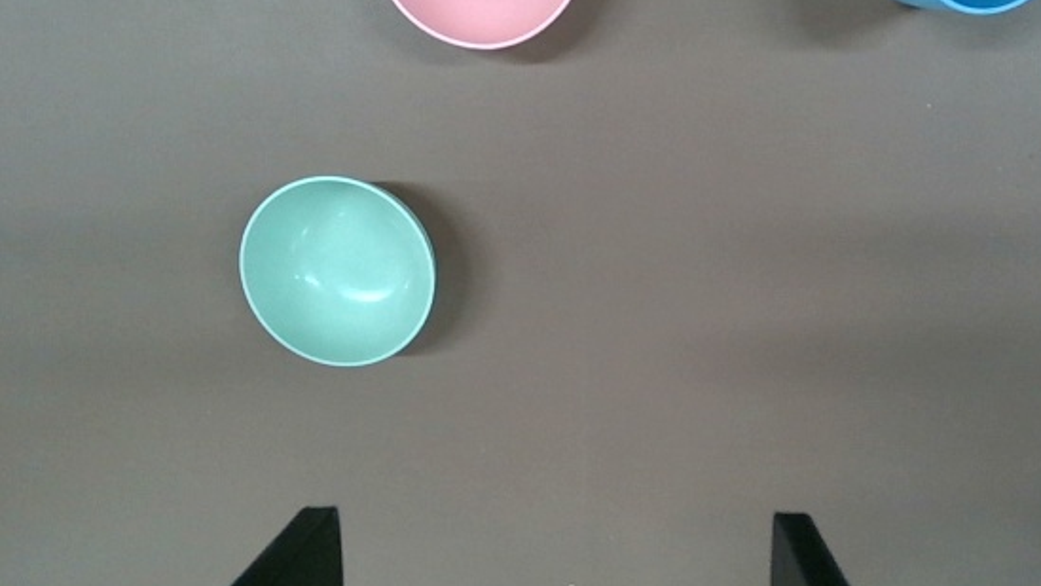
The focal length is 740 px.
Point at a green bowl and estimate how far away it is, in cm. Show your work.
Location: (334, 256)
Edges: (241, 271), (435, 271)
Size in the image = 435 - 241 = 194 px
True size ≈ 13.1 cm
Depth = focal length * true size / size in the image = 740 * 13.1 / 194 = 50.0 cm
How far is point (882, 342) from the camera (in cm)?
55.2
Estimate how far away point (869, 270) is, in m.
0.539
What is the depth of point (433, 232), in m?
0.545
